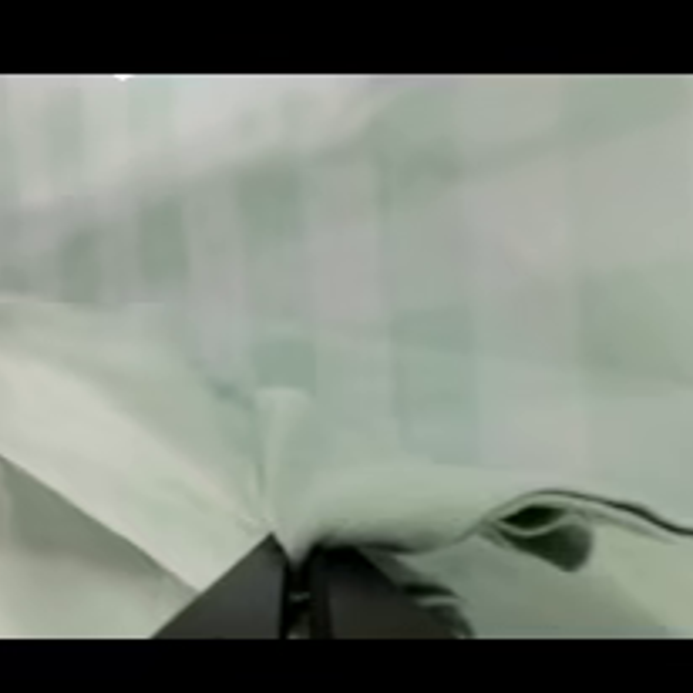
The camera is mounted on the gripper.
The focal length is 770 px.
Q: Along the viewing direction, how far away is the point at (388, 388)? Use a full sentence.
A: By my estimate, the point at (388, 388) is 0.320 m from the camera.
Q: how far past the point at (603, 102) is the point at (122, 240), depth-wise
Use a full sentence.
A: Depth-wise, the point at (122, 240) exceeds the point at (603, 102) by 0.164 m.
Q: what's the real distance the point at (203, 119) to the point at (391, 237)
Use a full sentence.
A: The Euclidean distance from the point at (203, 119) to the point at (391, 237) measures 0.132 m.
